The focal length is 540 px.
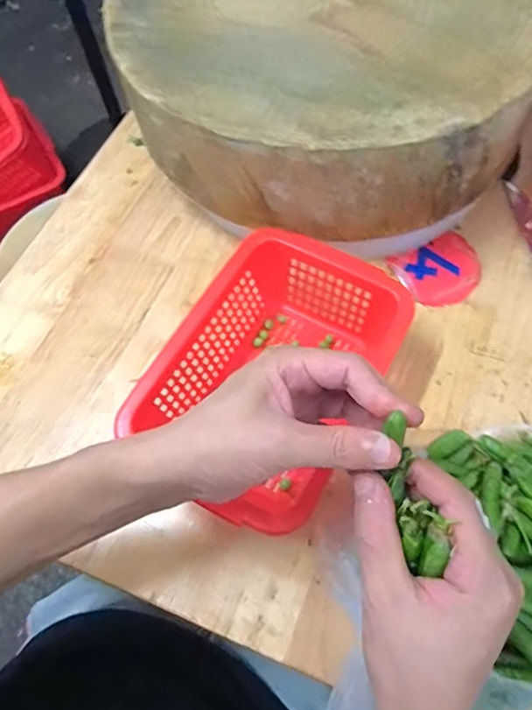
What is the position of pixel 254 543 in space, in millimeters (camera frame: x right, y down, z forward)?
(-9, 151, 436)

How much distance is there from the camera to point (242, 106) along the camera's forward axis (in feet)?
1.420

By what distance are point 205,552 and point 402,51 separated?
0.461 m

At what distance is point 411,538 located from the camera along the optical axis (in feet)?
0.900

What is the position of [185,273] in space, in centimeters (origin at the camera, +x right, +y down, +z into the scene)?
(-8.1, -8.3, 55.1)

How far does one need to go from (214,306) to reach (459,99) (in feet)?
0.853

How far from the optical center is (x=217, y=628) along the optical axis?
405 millimetres

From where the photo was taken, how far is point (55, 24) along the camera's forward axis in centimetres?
189.3

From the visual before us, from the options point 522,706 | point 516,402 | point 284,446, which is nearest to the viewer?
point 284,446

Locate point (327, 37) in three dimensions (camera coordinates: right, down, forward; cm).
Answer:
(5.7, -28.9, 48.1)

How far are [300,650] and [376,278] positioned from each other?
0.292m

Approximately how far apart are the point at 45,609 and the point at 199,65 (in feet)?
1.881

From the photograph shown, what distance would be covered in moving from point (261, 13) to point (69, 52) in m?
1.646

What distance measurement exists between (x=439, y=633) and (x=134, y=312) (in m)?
0.391

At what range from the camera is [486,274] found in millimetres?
523

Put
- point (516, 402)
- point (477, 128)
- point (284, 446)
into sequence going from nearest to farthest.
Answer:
point (284, 446) < point (477, 128) < point (516, 402)

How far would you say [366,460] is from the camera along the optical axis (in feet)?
0.900

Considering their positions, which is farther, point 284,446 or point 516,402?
point 516,402

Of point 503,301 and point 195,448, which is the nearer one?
point 195,448

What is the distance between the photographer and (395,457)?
0.887 ft

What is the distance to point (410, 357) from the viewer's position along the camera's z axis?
49.2 cm

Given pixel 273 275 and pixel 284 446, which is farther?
pixel 273 275

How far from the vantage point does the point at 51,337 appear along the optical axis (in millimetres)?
527
